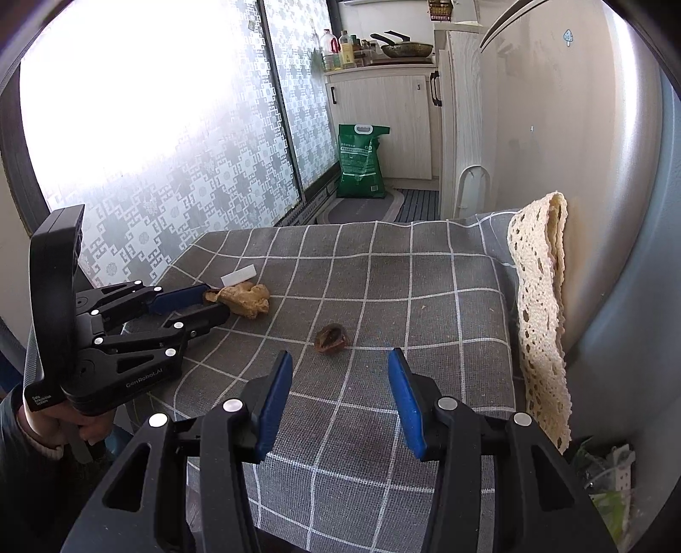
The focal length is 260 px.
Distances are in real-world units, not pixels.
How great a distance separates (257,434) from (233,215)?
803mm

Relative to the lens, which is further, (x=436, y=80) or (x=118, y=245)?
(x=436, y=80)

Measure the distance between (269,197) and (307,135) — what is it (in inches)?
19.00

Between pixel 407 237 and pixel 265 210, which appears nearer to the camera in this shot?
pixel 407 237

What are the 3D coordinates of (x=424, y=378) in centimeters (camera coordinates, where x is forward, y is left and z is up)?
(9.4, -3.3, -3.6)

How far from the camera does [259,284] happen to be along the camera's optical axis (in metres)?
0.204

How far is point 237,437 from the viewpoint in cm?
6.5

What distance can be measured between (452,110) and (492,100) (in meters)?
0.087

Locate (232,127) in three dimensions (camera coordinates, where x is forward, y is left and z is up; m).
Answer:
(0.655, 0.336, 0.498)

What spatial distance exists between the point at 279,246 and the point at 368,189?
47.08 inches

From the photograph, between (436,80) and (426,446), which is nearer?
(426,446)

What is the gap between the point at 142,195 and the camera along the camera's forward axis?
441 millimetres

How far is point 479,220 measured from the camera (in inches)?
7.83

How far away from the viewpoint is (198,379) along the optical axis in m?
0.139

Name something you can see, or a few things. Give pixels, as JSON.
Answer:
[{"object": "lace cloth", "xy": [541, 306]}, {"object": "patterned glass door", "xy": [149, 149]}]

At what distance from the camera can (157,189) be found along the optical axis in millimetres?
477

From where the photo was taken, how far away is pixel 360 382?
0.139 metres

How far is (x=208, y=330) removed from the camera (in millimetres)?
175
